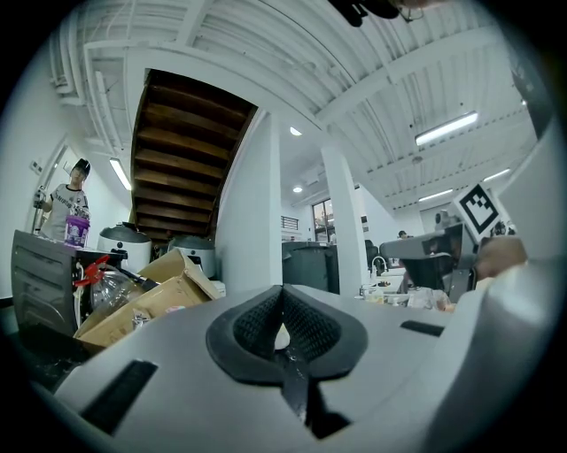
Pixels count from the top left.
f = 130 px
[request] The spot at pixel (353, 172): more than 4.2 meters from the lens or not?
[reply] No
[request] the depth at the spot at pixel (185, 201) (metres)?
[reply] 1.68
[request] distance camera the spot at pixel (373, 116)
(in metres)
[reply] 1.35
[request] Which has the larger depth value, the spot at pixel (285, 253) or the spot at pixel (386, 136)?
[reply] spot at pixel (386, 136)
